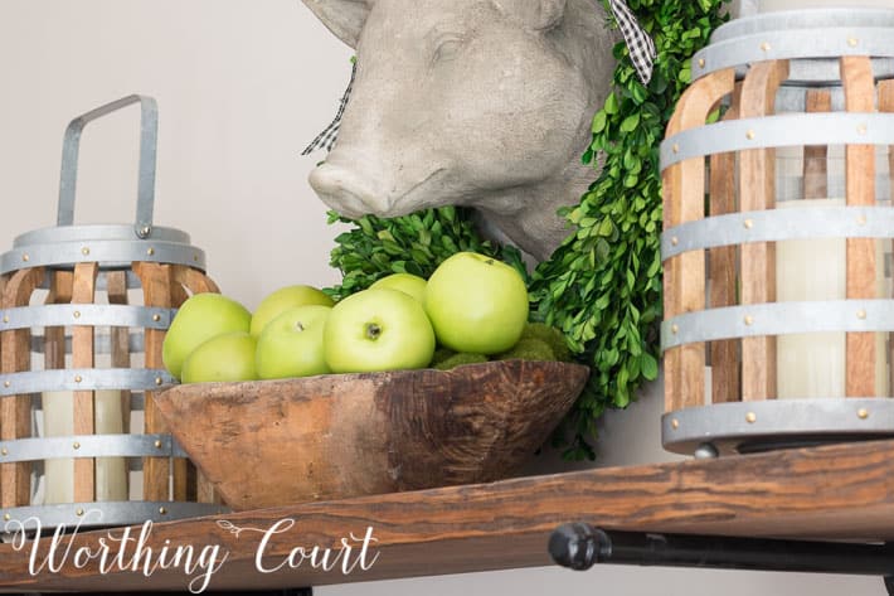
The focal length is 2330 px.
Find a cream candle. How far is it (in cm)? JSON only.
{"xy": [817, 284], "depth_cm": 153.1}
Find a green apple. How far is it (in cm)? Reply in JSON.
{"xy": [378, 333], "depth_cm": 179.7}
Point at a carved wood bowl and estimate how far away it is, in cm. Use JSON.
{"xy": [367, 429], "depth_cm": 178.2}
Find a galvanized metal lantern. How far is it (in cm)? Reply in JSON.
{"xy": [837, 222], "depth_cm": 151.8}
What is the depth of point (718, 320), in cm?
154.1
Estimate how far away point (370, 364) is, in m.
1.788
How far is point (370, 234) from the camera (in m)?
2.129
